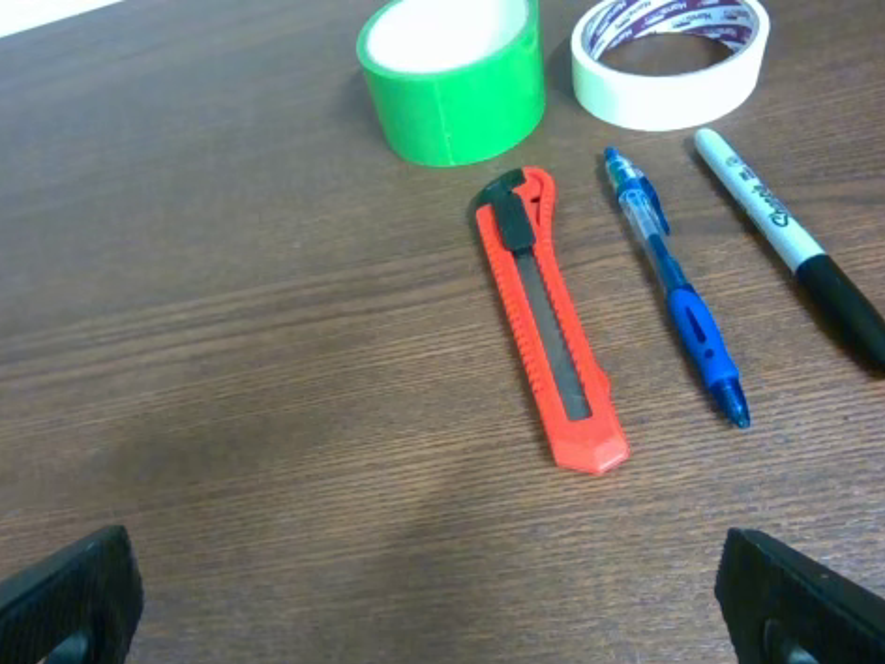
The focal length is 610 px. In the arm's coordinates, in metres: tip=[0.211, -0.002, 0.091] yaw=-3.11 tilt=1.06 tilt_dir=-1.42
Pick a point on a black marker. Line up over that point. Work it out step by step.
Black marker: at (844, 306)
Where the gripper would land: (509, 658)
Error right in the image ≈ 0.124 m
Error up in the image ≈ 0.103 m
Image right, in the arm's axes = (cos(yaw), sin(yaw)) = (cos(-3.11), sin(-3.11)) = (-1.000, -0.032)
Image up, in the arm's axes = (-sin(yaw), cos(yaw)) = (0.032, -1.000)
Move = error right × image right + error up × image up = 0.124 × (-1.000, -0.032) + 0.103 × (0.032, -1.000) = (-0.121, -0.107) m
Goal = tip + move = (0.211, -0.002) + (-0.121, -0.107) = (0.090, -0.109) m
Distance to move = √((-0.121)² + (-0.107)²) = 0.162 m
Lined up before the move (within 0.02 m)? 0.162 ≥ 0.02, so no
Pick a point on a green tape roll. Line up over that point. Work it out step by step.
Green tape roll: at (449, 49)
Where the gripper would land: (509, 658)
Error right in the image ≈ -0.010 m
Error up in the image ≈ 0.301 m
Image right, in the arm's axes = (cos(yaw), sin(yaw)) = (cos(-3.11), sin(-3.11)) = (-1.000, -0.032)
Image up, in the arm's axes = (-sin(yaw), cos(yaw)) = (0.032, -1.000)
Move = error right × image right + error up × image up = -0.010 × (-1.000, -0.032) + 0.301 × (0.032, -1.000) = (0.020, -0.301) m
Goal = tip + move = (0.211, -0.002) + (0.020, -0.301) = (0.231, -0.303) m
Distance to move = √(0.020² + (-0.301)²) = 0.302 m
Lined up before the move (within 0.02 m)? 0.302 ≥ 0.02, so no
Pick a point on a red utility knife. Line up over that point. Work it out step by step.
Red utility knife: at (516, 203)
Where the gripper would land: (509, 658)
Error right in the image ≈ 0.018 m
Error up in the image ≈ 0.176 m
Image right, in the arm's axes = (cos(yaw), sin(yaw)) = (cos(-3.11), sin(-3.11)) = (-1.000, -0.032)
Image up, in the arm's axes = (-sin(yaw), cos(yaw)) = (0.032, -1.000)
Move = error right × image right + error up × image up = 0.018 × (-1.000, -0.032) + 0.176 × (0.032, -1.000) = (-0.012, -0.177) m
Goal = tip + move = (0.211, -0.002) + (-0.012, -0.177) = (0.199, -0.179) m
Distance to move = √((-0.012)² + (-0.177)²) = 0.177 m
Lined up before the move (within 0.02 m)? 0.177 ≥ 0.02, so no
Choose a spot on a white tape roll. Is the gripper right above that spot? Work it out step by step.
White tape roll: at (649, 104)
Where the gripper would land: (509, 658)
Error right in the image ≈ 0.083 m
Error up in the image ≈ 0.226 m
Image right, in the arm's axes = (cos(yaw), sin(yaw)) = (cos(-3.11), sin(-3.11)) = (-1.000, -0.032)
Image up, in the arm's axes = (-sin(yaw), cos(yaw)) = (0.032, -1.000)
Move = error right × image right + error up × image up = 0.083 × (-1.000, -0.032) + 0.226 × (0.032, -1.000) = (-0.076, -0.229) m
Goal = tip + move = (0.211, -0.002) + (-0.076, -0.229) = (0.135, -0.231) m
Distance to move = √((-0.076)² + (-0.229)²) = 0.241 m
Lined up (within 0.02 m)? 0.241 ≥ 0.02, so no
